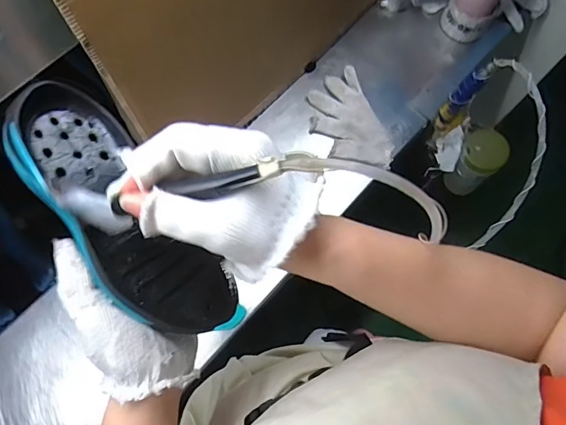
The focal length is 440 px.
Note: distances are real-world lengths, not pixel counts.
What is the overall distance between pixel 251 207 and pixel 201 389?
0.947ft

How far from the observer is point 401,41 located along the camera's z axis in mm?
826

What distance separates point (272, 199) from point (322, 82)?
559 millimetres

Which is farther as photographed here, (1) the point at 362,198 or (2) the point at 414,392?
(1) the point at 362,198

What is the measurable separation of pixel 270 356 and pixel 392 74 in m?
0.56

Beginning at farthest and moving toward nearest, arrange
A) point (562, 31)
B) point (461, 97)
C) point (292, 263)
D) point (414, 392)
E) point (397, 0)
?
1. point (562, 31)
2. point (397, 0)
3. point (461, 97)
4. point (292, 263)
5. point (414, 392)

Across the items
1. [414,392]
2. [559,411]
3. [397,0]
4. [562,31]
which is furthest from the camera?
[562,31]

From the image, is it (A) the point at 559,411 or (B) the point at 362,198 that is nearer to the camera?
(A) the point at 559,411

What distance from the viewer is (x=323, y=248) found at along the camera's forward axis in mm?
268

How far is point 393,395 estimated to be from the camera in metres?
0.24

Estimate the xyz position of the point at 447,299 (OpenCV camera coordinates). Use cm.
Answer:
(11.0, 5.8, 29.3)

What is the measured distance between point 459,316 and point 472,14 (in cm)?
65.1

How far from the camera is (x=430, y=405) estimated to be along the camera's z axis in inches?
8.67

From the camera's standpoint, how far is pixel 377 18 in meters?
0.83

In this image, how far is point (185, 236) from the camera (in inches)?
9.78

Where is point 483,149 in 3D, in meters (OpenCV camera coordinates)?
(0.352, -0.111, 0.769)

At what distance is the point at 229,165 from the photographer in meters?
0.25

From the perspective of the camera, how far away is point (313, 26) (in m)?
0.72

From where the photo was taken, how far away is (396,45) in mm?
819

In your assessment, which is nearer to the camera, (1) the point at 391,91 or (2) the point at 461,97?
(2) the point at 461,97

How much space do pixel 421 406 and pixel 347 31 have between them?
2.359 ft

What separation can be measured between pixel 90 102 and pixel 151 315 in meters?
0.16

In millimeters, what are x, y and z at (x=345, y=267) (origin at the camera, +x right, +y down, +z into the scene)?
(39, 34, 272)
